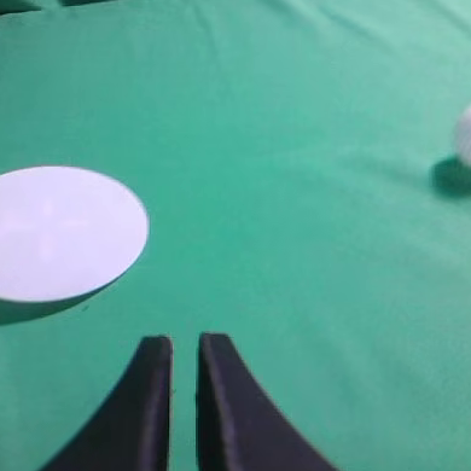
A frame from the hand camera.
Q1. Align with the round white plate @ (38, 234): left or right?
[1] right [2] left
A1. 2

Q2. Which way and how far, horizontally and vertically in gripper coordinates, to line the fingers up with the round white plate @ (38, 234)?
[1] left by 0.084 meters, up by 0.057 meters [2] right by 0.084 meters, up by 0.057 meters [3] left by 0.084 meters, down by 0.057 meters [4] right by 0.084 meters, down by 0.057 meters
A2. 3

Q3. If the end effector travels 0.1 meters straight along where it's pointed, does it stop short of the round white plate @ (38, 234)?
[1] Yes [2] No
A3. 1

